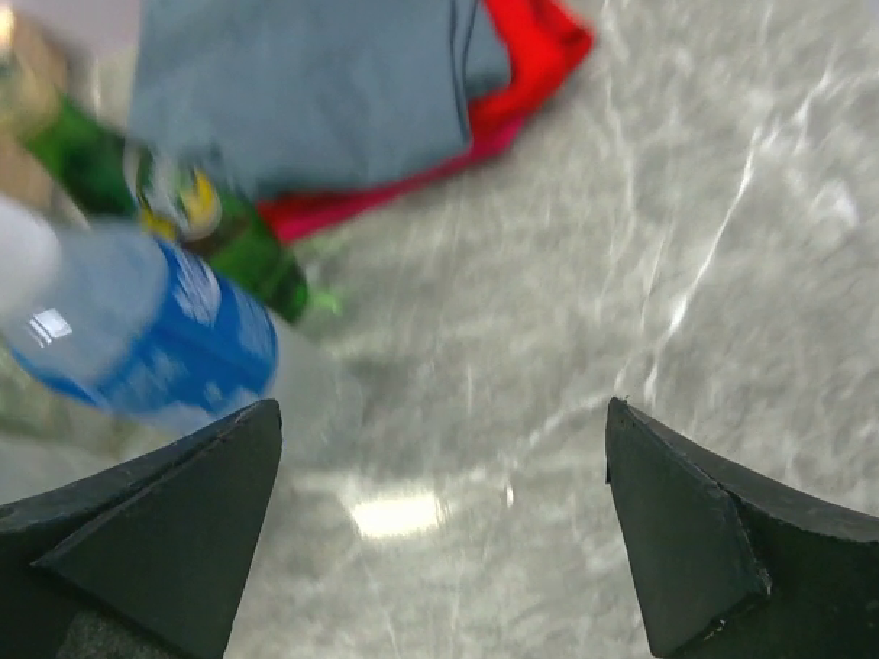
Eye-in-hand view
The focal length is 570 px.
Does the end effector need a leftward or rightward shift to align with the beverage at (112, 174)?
Confirmed: left.
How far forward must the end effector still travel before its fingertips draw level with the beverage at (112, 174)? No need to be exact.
Still 12 cm.
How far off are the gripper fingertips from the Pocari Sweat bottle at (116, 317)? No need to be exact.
I'd put it at 10 cm.
